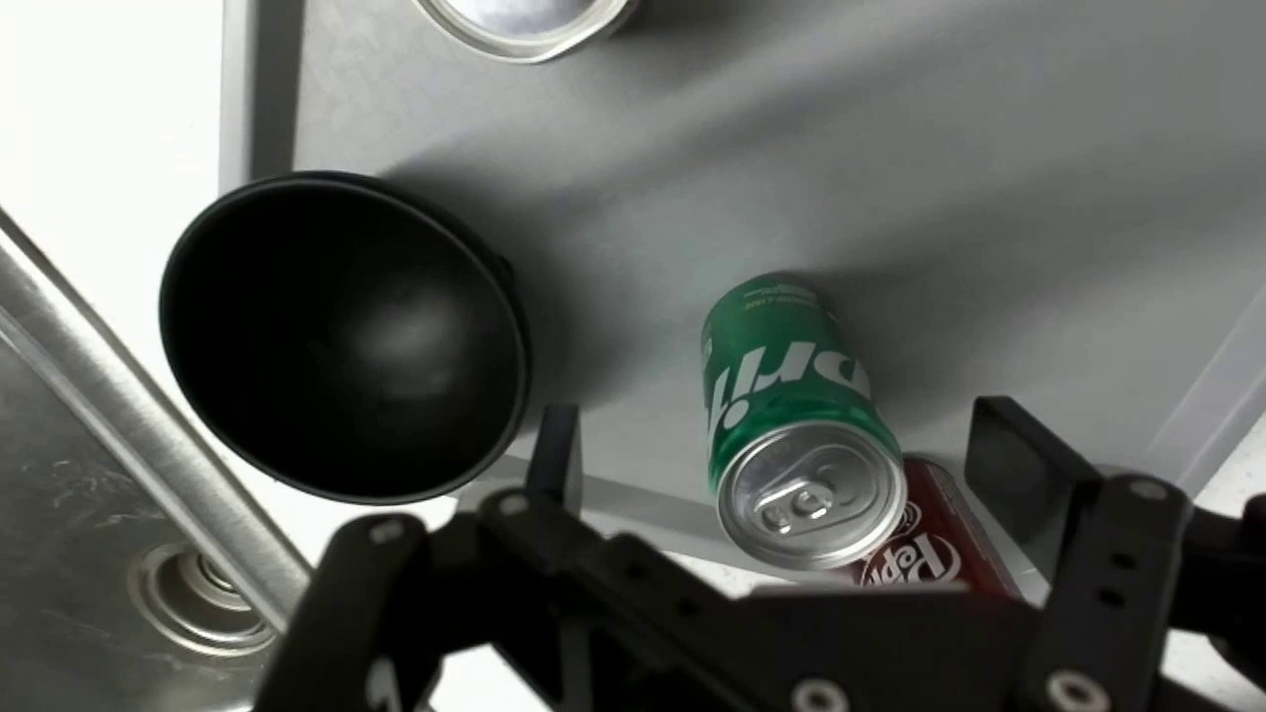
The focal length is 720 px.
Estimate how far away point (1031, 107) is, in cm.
25.7
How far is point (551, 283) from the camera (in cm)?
29.2
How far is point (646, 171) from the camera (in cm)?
27.1
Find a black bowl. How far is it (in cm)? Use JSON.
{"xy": [340, 336], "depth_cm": 28.3}
